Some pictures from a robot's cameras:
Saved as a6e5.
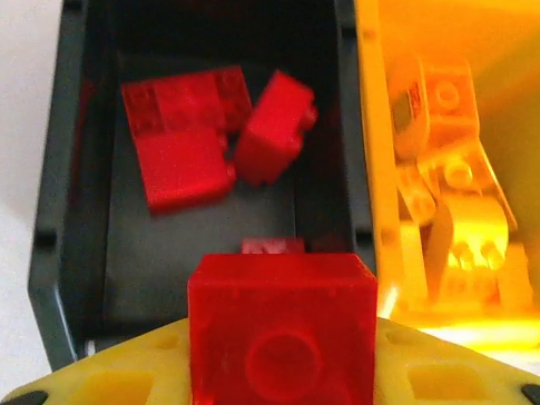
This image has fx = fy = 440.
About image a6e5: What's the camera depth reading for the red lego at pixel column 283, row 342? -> 2.8 in
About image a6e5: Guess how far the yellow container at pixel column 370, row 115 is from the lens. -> 7.0 in
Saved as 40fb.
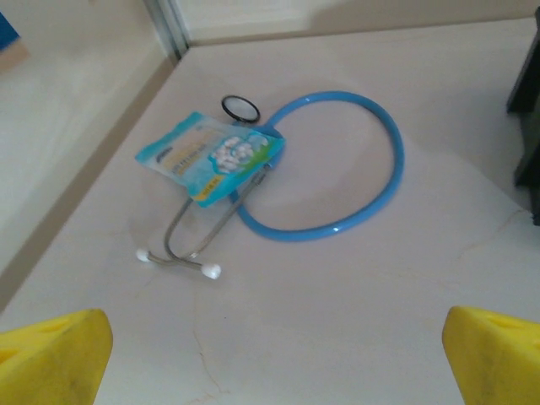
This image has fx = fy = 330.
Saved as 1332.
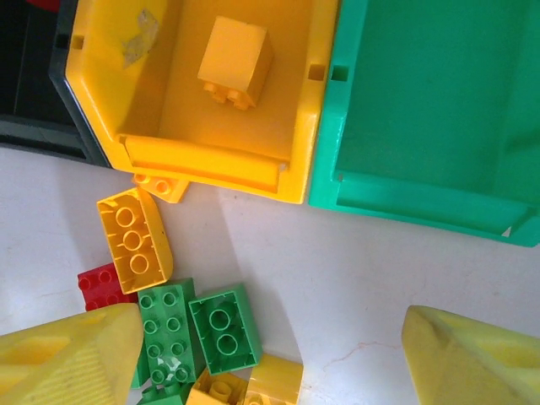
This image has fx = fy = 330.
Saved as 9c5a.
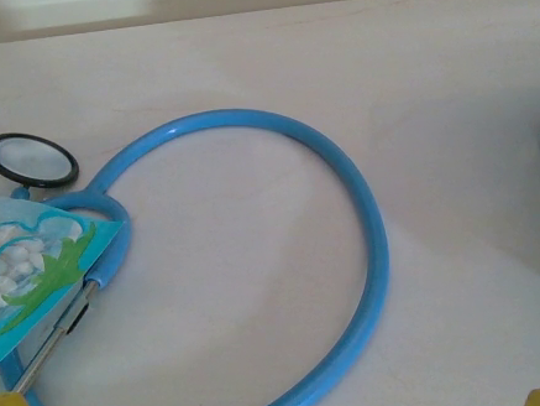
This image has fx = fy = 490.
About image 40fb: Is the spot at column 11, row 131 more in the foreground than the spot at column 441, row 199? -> no
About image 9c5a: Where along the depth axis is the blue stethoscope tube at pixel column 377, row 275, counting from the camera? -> 7.4 in
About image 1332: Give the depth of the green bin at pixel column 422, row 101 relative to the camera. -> 8.1 in
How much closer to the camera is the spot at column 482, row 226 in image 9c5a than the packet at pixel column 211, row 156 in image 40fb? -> 3.8 in
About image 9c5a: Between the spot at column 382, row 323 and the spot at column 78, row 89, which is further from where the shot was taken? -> the spot at column 78, row 89
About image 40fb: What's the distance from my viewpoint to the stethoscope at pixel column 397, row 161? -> 11.5 in
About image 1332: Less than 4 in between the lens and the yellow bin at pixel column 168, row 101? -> no
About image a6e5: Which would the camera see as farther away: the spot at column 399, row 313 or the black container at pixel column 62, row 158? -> the spot at column 399, row 313
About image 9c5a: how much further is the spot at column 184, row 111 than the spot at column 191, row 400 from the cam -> 5.3 in
